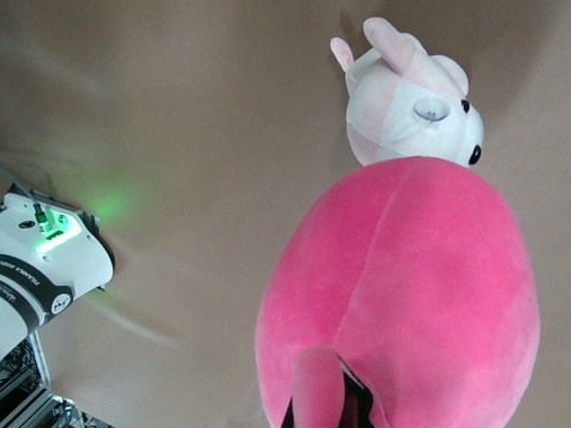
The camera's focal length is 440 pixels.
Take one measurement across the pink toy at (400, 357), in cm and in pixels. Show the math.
True span ~ 14.3 cm
Edge pixels: (260, 312), (520, 396)
Span in the image = sqrt((520 - 260)**2 + (396 - 312)**2) = 273 px
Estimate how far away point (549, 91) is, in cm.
42.7
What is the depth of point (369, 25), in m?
0.32
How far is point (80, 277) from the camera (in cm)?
70.4
